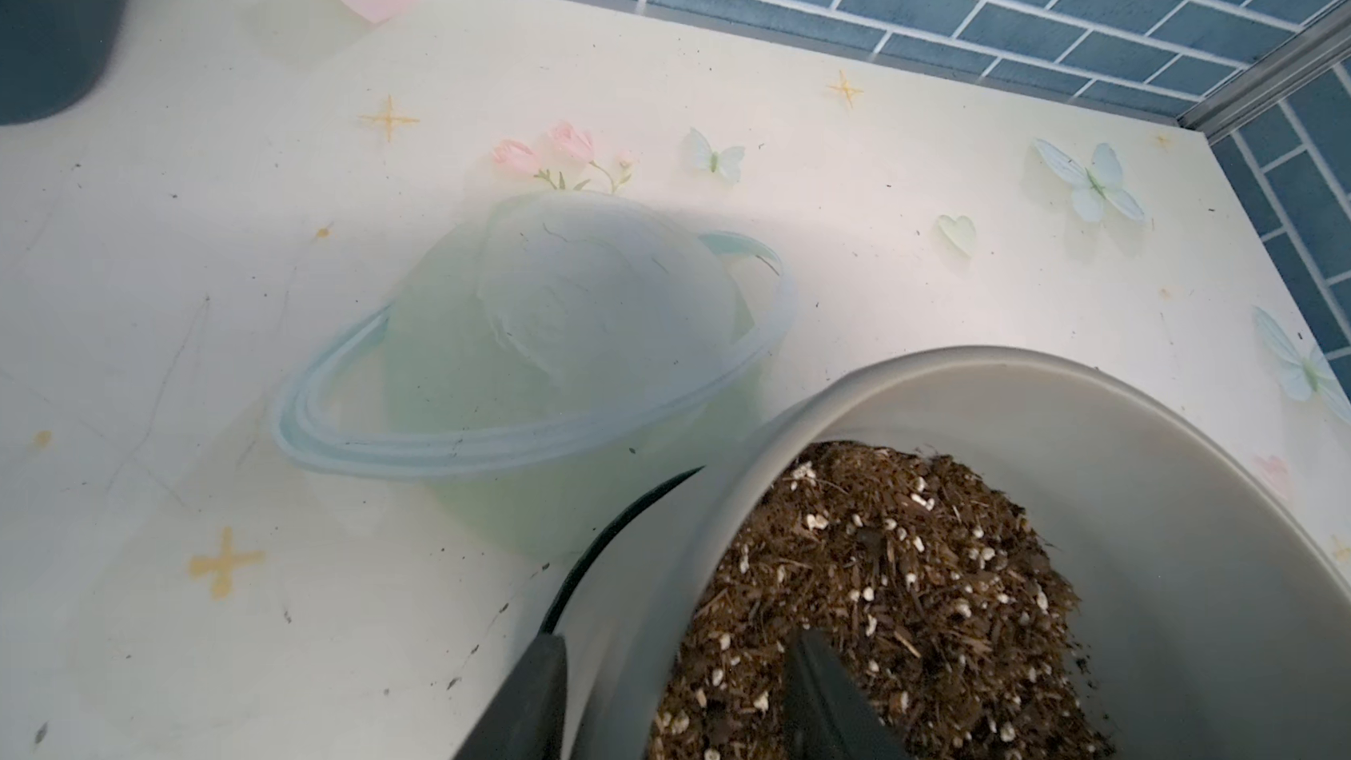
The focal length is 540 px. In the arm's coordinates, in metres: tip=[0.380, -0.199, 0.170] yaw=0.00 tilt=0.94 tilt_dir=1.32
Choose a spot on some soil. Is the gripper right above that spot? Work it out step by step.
Soil: at (882, 551)
Going straight down, the gripper lands at: (559, 619)
Gap right in the image ≈ 0.072 m
Gap up in the image ≈ 0.017 m
Image right, in the arm's axes = (cos(yaw), sin(yaw)) = (cos(0.00), sin(0.00)) = (1.000, 0.000)
Image up, in the arm's axes = (-sin(yaw), cos(yaw)) = (0.000, 1.000)
Move = gap right × image right + gap up × image up = 0.072 × (1.000, 0.000) + 0.017 × (0.000, 1.000) = (0.072, 0.017) m
Goal = tip + move = (0.380, -0.199) + (0.072, 0.017) = (0.452, -0.182) m
Distance to move = √(0.072² + 0.017²) = 0.074 m
Lined up (within 0.02 m)? 0.074 ≥ 0.02, so no
